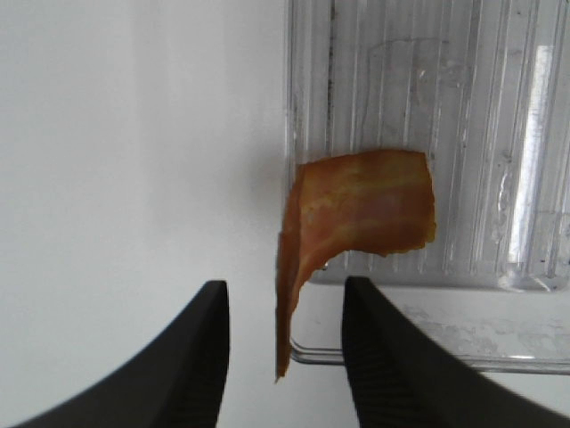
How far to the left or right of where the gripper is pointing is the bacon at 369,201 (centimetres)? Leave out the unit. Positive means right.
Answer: +3.8
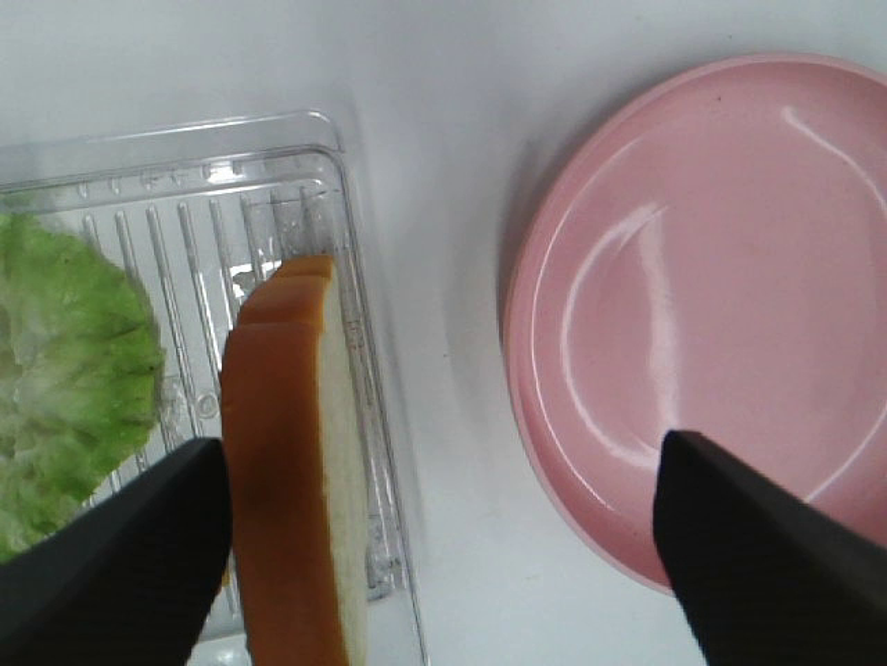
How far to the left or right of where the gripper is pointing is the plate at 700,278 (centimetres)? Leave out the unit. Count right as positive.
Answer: +10.8
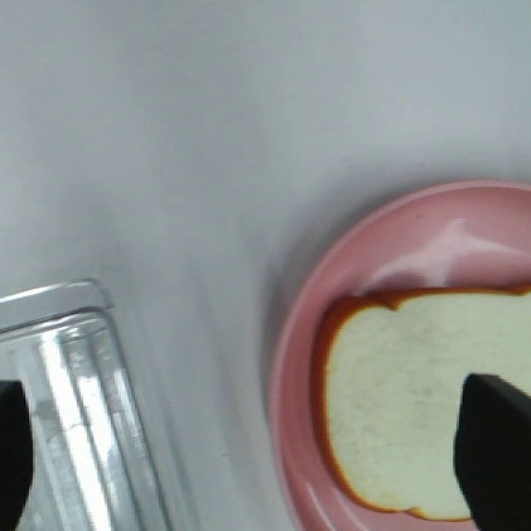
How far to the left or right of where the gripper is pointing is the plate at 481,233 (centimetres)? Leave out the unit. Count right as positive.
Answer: +11.8
